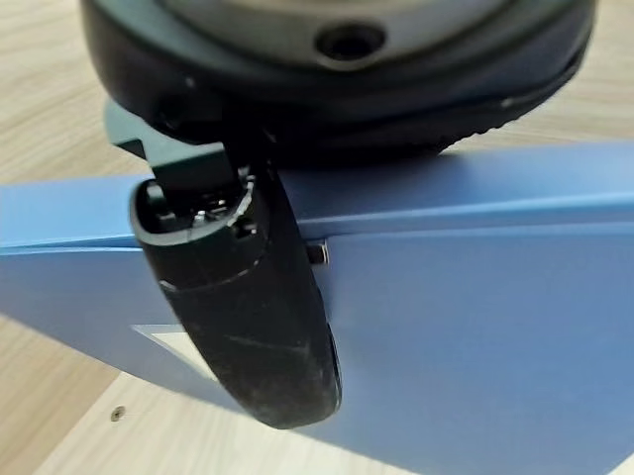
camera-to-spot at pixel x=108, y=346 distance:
0.144 metres
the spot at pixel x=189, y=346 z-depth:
0.136 metres
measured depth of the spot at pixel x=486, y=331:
0.098 metres
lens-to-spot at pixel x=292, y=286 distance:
0.065 metres
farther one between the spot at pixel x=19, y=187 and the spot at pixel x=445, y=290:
the spot at pixel x=19, y=187
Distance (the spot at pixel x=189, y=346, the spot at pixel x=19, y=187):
0.100 metres
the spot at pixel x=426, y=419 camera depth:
0.143 metres
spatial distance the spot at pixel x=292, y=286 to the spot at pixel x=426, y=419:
0.122 metres
